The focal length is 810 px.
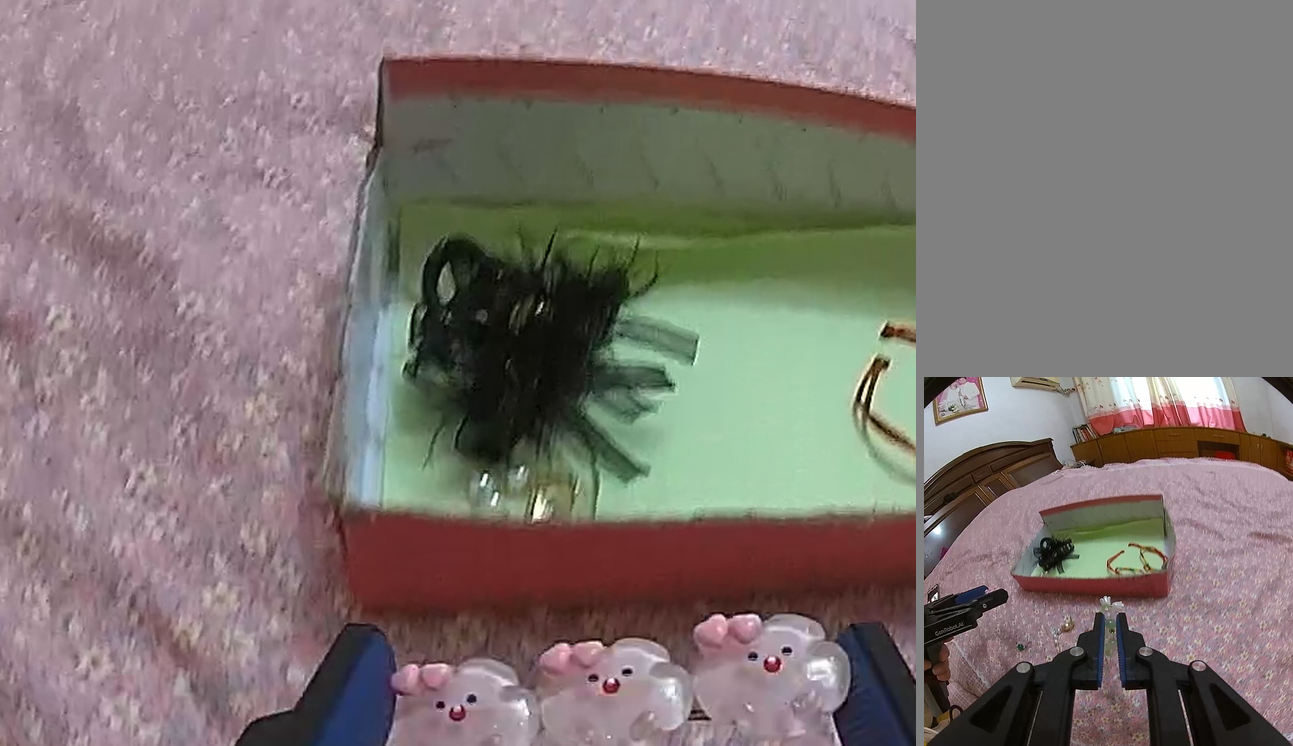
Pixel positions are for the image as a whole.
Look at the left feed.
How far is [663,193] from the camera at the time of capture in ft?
1.003

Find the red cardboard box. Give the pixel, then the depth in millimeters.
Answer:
[749, 544], 185 millimeters

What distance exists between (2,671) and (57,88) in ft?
1.330

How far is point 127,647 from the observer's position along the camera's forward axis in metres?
0.200

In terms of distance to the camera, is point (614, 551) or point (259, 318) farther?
point (259, 318)

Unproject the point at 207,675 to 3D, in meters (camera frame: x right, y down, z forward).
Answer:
(-0.069, 0.077, 0.196)

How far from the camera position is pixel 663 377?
273 millimetres

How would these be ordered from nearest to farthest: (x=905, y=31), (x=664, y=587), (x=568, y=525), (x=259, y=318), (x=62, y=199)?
(x=568, y=525) → (x=664, y=587) → (x=259, y=318) → (x=62, y=199) → (x=905, y=31)

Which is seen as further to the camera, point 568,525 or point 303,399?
point 303,399

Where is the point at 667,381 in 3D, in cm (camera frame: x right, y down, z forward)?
(7.2, 0.3, 27.0)

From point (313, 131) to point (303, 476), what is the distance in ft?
0.754

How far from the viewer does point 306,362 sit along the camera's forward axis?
0.272 metres

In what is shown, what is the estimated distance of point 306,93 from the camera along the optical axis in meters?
0.435

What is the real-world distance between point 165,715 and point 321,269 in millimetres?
184

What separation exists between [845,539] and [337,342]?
180 mm

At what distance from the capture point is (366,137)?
40.0cm

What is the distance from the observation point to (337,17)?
51.7 cm

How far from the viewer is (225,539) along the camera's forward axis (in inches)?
8.92

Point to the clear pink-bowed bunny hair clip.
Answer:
(617, 696)
